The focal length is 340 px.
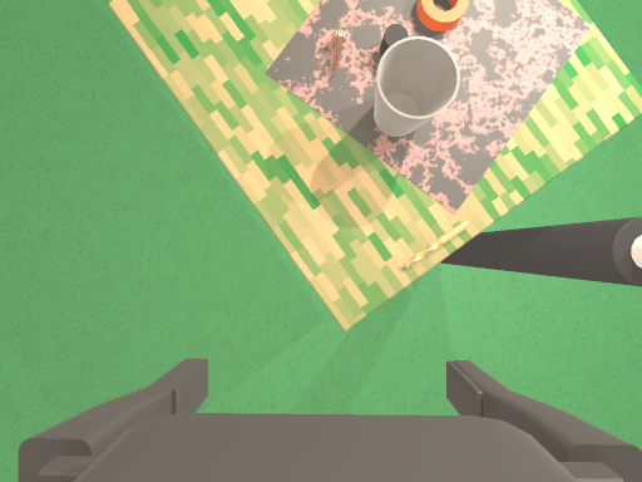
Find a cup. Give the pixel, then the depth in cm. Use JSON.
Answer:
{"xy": [414, 84], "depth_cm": 42.7}

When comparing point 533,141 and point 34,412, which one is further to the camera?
point 34,412

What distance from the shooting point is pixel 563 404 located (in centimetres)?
133.3

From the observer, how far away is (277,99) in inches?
17.84

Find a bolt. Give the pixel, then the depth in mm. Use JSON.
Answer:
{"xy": [337, 40], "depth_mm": 441}

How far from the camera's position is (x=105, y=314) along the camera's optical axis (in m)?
1.323

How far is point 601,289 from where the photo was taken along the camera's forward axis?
4.410 ft

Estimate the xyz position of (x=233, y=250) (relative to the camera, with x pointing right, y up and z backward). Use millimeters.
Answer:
(-338, -36, -1333)

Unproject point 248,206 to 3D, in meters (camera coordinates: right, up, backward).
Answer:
(-0.280, 0.134, -1.338)

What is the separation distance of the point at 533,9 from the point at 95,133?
4.785 feet

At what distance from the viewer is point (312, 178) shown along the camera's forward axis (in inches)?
17.76

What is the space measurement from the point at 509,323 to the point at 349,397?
2.250ft

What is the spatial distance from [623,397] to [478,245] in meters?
1.138

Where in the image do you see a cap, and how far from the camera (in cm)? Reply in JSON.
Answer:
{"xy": [393, 37], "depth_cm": 42.5}

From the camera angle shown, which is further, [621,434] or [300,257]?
[621,434]

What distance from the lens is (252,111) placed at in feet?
1.484

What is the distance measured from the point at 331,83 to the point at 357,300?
0.287 metres

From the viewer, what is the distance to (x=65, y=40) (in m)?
1.345

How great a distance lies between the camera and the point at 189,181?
1.338m

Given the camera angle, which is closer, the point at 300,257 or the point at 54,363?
the point at 300,257
